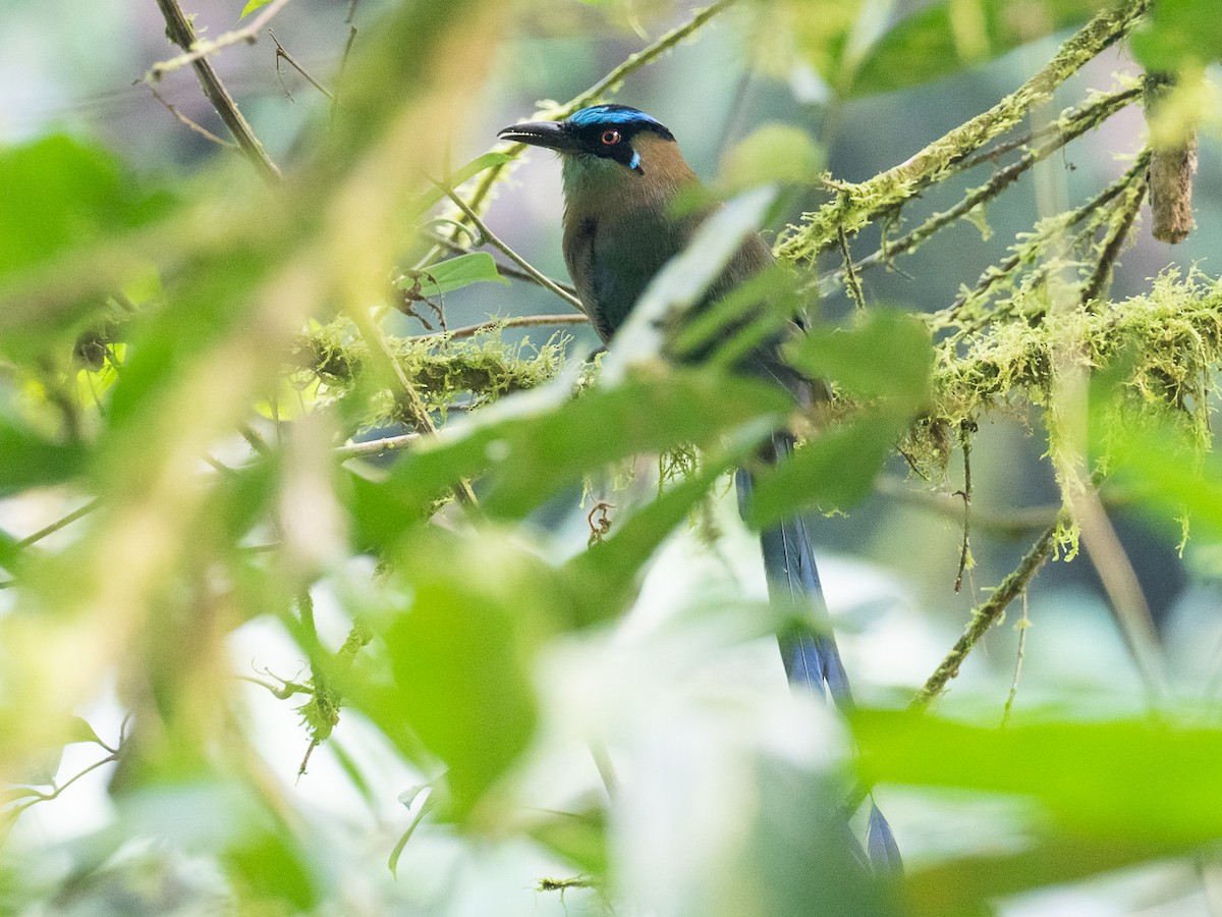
> Tell me how far into the scene the green leaf at (557, 442) sits, measured from the camera.
[A] 150.9 cm
[B] 73.0 cm
[C] 312.2 cm
[D] 645.8 cm
B
> How far does the camera sit from the spot at (706, 659)?
[A] 68.8 cm
[B] 37.3 cm
A
> distance from camera to the spot at (48, 159)?
[A] 72.1 cm
[B] 126.5 cm
[C] 388.9 cm
[D] 221.8 cm
A
> How far off is the spot at (308, 238) from whoever took this picture?
[A] 72.5 cm
[B] 41.5 cm
[C] 126.4 cm
A
